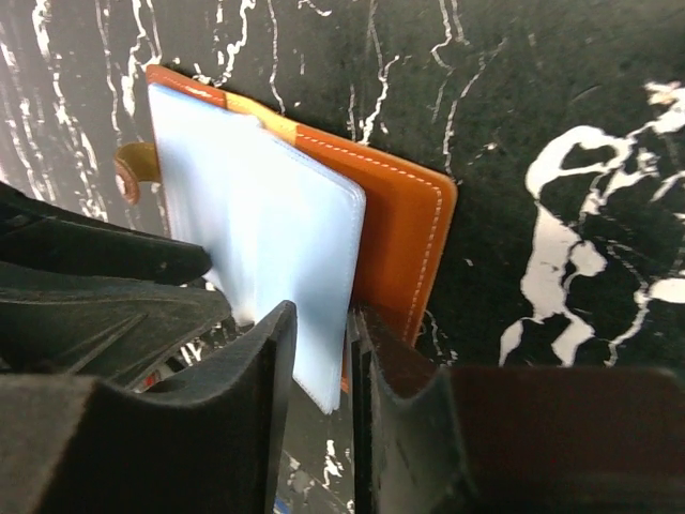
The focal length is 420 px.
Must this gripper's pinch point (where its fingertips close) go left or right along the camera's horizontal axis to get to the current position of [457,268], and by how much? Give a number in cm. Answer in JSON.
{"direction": "right", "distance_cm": 4.2}

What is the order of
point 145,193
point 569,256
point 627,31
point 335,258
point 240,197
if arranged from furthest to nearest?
point 145,193, point 240,197, point 335,258, point 569,256, point 627,31

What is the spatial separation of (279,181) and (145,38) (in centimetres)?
11.2

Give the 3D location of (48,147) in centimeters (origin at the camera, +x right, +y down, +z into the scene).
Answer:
(-23.9, -9.2, 33.8)

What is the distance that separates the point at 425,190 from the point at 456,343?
0.052 m

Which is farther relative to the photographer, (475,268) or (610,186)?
(475,268)

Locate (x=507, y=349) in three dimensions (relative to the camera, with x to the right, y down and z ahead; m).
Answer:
(0.049, 0.026, 0.124)

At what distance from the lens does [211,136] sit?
0.535 ft

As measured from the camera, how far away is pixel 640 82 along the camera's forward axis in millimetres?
82

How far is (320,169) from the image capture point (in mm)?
128

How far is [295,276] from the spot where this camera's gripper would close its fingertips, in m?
0.015

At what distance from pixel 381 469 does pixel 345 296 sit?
7.2 cm

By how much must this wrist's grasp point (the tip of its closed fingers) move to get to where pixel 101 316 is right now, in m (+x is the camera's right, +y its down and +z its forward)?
(-0.080, 0.003, 0.002)

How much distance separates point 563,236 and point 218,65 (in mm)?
138

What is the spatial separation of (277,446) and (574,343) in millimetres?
83

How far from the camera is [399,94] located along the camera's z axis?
4.61 inches

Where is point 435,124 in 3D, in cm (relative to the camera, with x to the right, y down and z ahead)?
(2.5, -3.7, 11.3)

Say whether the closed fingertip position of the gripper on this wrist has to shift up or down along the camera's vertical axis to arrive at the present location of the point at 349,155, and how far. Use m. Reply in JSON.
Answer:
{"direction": "up", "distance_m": 0.048}

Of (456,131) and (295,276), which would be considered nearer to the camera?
(456,131)

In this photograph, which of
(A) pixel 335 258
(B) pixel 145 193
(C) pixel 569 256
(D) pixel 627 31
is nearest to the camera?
(D) pixel 627 31

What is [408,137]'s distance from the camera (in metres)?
0.120

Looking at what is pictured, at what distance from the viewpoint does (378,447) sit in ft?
0.236

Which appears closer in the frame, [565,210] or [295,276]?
[565,210]

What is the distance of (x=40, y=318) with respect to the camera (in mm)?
140

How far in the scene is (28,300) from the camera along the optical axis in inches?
5.28

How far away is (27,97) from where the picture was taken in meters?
0.328

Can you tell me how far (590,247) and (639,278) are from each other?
0.012 metres
